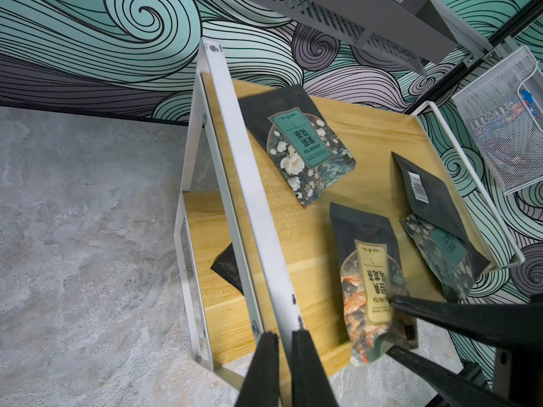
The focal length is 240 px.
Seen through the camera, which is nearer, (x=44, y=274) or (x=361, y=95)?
(x=44, y=274)

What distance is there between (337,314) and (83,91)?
569mm

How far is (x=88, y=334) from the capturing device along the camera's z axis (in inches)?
13.60

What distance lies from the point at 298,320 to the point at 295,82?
576mm

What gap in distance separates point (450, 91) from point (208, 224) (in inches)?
31.42

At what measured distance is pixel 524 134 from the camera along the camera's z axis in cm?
50.3

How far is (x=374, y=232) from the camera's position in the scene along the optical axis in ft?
0.613

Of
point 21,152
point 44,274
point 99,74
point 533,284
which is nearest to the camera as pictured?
point 44,274

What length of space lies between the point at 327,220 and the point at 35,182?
1.544ft

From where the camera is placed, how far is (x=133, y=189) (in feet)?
1.484

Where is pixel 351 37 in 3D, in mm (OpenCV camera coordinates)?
(108, -209, 316)

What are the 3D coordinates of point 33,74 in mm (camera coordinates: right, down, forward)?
(-399, -203, 426)

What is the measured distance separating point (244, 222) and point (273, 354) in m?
0.073

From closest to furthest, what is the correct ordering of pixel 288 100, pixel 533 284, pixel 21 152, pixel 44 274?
1. pixel 288 100
2. pixel 44 274
3. pixel 21 152
4. pixel 533 284

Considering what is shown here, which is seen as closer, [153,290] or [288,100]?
[288,100]

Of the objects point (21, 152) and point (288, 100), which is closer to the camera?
point (288, 100)

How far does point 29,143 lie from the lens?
415mm

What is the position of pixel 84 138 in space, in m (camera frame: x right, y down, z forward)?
(-0.339, -0.111, 0.455)

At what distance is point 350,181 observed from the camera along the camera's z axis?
20.6cm

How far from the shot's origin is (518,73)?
51.8 centimetres

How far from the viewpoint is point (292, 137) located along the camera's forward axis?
0.194 metres

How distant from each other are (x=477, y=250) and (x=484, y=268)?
0.060 ft

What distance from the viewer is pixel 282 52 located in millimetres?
503
